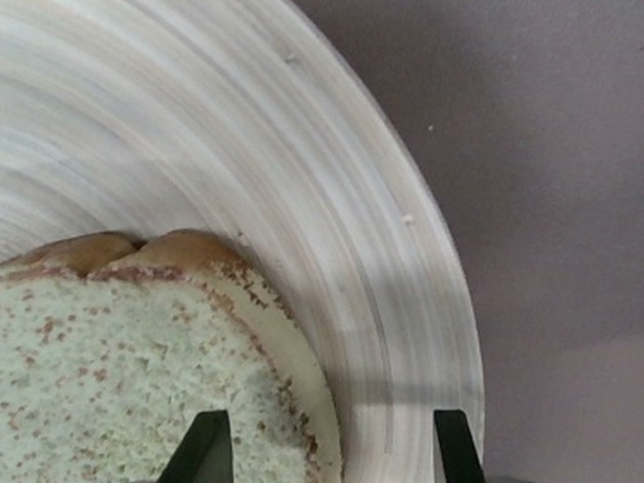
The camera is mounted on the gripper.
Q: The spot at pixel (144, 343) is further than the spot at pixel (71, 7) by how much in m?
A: 0.03
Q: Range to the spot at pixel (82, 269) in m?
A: 0.18
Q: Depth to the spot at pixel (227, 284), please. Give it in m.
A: 0.17
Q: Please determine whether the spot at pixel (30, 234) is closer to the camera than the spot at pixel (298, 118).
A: No
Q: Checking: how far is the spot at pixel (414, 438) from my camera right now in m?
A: 0.18
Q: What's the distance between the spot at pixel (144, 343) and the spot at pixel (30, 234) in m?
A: 0.05
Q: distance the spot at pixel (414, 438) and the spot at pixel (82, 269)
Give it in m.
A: 0.10
